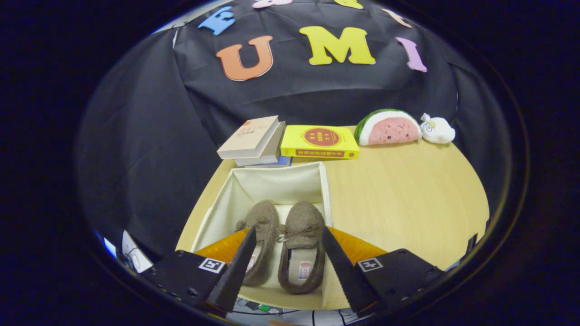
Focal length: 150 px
The depth at the watermelon plush located at (388, 127) is 0.45 metres.
The wooden table located at (398, 190) is at a depth of 0.34 metres.
In camera coordinates, the yellow book located at (320, 141) has a depth of 0.49 metres.
The z-distance from the camera to the spot at (417, 138) is 0.45 metres.
